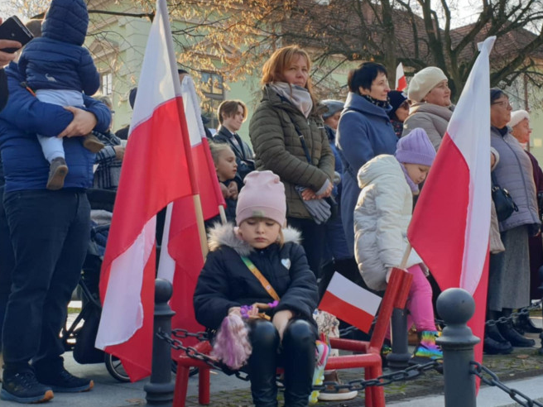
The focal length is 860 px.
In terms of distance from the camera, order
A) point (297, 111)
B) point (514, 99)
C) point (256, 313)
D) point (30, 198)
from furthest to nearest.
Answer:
point (514, 99) > point (297, 111) > point (30, 198) > point (256, 313)

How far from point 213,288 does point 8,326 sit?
4.59ft

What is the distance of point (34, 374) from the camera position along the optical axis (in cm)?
501

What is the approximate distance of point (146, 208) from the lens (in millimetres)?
4517

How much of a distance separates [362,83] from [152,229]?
2959 millimetres

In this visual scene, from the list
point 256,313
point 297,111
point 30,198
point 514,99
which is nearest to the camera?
point 256,313

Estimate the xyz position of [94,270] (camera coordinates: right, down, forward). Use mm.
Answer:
(-1219, 459, 5863)

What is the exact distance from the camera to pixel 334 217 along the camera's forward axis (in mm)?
6839

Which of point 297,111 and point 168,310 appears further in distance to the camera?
point 297,111

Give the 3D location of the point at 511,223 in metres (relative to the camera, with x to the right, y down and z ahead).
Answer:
(2.02, 0.17, 7.31)

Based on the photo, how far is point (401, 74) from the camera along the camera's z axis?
39.8ft

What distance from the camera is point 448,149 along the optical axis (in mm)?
4215

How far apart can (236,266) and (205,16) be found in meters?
17.0

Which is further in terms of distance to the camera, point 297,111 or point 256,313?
point 297,111

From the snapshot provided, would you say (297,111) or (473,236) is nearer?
(473,236)

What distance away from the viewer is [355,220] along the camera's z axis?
6292 millimetres

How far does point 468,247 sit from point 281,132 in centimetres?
245

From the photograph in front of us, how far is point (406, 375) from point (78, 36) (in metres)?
2.84

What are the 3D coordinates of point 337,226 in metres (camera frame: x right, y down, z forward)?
(0.53, 0.19, 7.00)

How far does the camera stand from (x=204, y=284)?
4209mm

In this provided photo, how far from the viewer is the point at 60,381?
5.32 meters

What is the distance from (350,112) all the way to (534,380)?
2.49m

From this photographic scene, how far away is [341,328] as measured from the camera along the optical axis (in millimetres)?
7767
